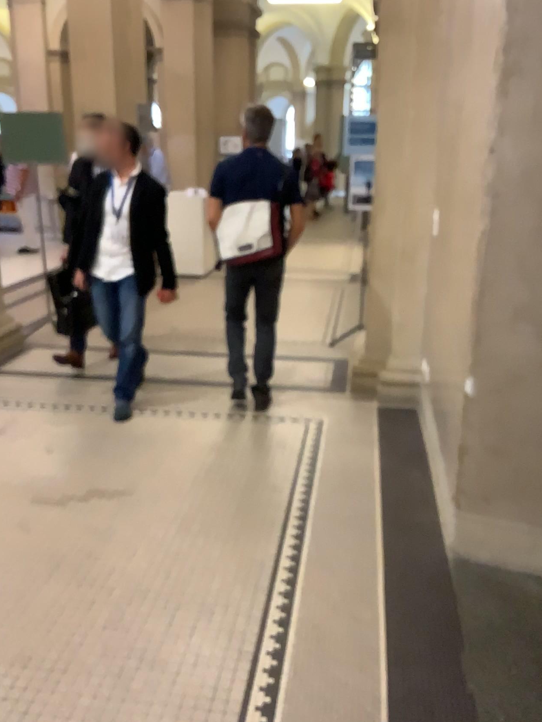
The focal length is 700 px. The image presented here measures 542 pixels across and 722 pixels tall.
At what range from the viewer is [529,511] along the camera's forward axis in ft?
8.66

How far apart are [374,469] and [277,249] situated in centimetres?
142

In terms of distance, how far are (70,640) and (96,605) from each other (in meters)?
0.19

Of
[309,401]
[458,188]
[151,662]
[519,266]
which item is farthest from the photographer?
[309,401]

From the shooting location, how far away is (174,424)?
13.5 ft

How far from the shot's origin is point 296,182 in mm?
4099

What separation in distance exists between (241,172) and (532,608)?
8.73 ft

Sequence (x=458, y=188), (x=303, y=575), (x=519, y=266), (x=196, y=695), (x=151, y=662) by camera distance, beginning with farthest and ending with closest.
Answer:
(x=458, y=188)
(x=303, y=575)
(x=519, y=266)
(x=151, y=662)
(x=196, y=695)

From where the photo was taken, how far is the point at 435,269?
394cm

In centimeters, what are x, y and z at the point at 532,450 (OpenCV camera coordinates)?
(96, 33, 257)

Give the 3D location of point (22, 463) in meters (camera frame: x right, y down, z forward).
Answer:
(-1.29, 0.53, 3.60)

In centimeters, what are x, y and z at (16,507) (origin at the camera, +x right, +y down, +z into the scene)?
(-115, 66, 314)

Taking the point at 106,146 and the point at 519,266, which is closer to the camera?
the point at 519,266

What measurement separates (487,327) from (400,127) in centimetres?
216

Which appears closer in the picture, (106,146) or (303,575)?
(303,575)

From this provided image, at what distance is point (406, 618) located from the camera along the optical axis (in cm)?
241

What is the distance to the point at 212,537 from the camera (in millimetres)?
2920

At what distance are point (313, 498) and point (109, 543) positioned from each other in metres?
0.96

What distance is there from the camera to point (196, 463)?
11.8 ft

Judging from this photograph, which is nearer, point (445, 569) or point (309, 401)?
point (445, 569)

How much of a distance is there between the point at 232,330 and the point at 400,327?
1.09 m

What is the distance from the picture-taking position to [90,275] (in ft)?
14.4

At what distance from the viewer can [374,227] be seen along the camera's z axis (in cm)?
458
